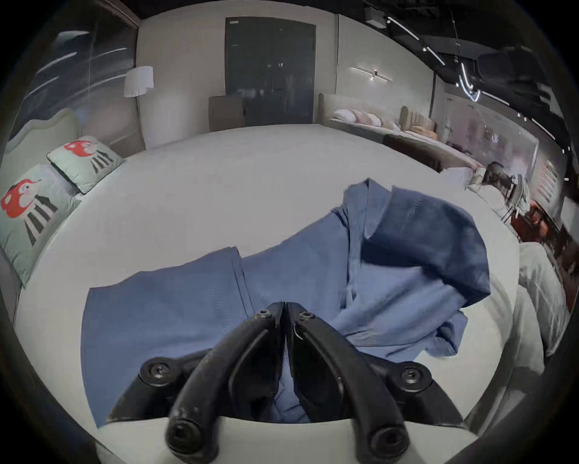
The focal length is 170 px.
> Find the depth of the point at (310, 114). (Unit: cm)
Around 255.1 cm.
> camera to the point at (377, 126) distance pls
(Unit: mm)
Maybe 2363 mm.
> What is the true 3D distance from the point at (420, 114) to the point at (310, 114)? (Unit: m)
Looks like 3.380 m.
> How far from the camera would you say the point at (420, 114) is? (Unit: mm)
It's 3005 mm away.
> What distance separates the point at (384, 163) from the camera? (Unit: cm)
46.8 cm from the camera.
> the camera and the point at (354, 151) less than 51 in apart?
yes
